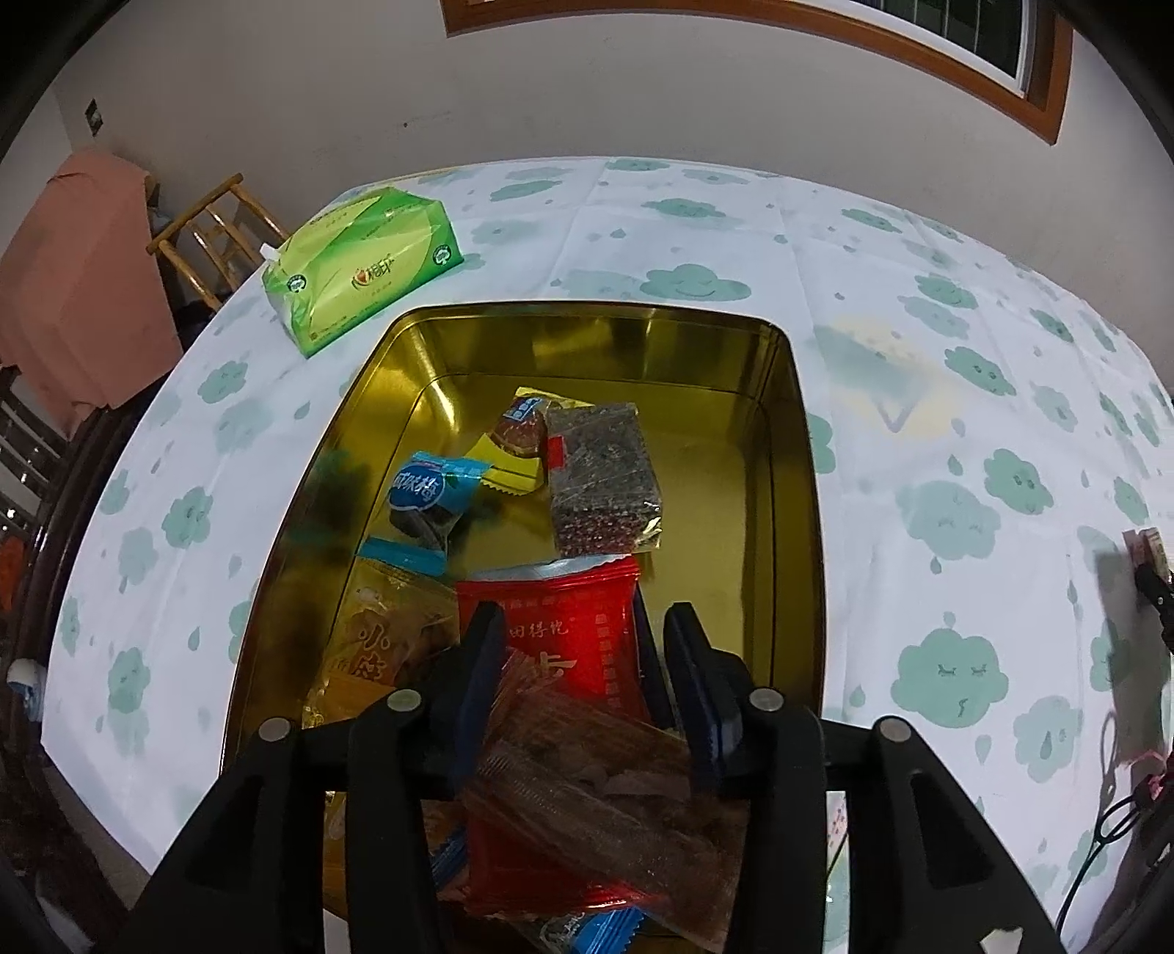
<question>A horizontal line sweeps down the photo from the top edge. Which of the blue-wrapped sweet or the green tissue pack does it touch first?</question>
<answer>the green tissue pack</answer>
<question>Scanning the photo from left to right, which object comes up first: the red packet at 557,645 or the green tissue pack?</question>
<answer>the green tissue pack</answer>
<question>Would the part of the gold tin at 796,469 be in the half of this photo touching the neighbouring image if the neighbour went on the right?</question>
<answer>yes</answer>
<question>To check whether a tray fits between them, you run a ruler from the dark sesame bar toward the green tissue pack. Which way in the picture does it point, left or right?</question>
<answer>left</answer>
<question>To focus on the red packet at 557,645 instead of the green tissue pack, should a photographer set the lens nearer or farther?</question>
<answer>nearer</answer>
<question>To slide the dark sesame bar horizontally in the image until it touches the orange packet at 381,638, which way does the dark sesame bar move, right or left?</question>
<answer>left</answer>
